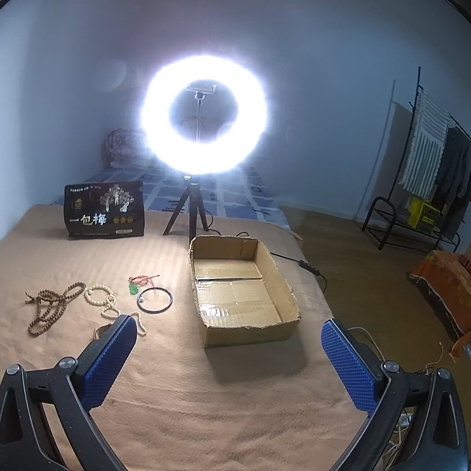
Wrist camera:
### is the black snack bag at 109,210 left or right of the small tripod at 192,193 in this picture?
Left

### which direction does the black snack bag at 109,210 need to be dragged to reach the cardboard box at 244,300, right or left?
Right

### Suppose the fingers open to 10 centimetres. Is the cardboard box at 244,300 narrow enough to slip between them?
No

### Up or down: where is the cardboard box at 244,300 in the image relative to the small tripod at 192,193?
Down

